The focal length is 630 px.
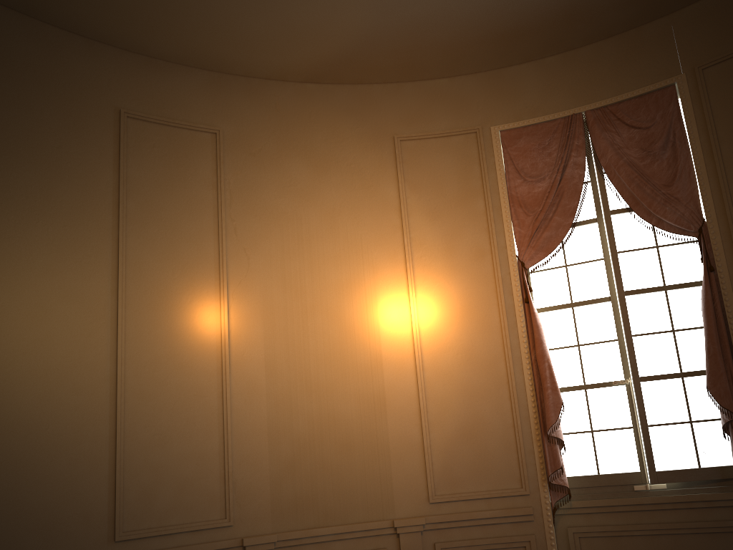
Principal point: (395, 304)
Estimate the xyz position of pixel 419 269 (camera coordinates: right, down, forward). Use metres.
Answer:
(0.18, -0.26, 4.82)

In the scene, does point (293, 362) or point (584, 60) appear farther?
point (584, 60)

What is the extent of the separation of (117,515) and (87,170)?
2180 mm

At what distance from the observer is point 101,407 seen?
12.6ft

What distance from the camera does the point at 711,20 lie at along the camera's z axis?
445 cm

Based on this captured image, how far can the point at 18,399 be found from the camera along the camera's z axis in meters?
3.56

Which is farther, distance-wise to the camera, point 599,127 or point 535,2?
point 599,127

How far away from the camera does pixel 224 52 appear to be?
4.62 metres

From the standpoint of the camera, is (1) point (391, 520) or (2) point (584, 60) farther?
(2) point (584, 60)

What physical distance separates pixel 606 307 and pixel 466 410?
1299 millimetres

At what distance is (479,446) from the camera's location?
4.51 meters

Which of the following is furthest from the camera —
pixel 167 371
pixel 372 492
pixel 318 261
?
pixel 318 261

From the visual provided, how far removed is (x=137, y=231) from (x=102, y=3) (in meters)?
1.45

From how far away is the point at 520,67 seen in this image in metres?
5.08

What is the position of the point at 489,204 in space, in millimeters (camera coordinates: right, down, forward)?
(723, -766, 4871)

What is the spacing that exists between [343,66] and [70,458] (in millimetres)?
3347

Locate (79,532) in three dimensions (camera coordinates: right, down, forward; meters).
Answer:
(-1.80, 1.30, 3.62)

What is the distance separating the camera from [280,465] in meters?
4.30

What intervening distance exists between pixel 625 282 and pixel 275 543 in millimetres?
3021

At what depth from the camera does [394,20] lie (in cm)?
444

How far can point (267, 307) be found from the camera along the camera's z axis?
4533mm

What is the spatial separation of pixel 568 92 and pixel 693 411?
100 inches

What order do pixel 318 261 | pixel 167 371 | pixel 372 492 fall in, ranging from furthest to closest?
pixel 318 261 > pixel 372 492 > pixel 167 371
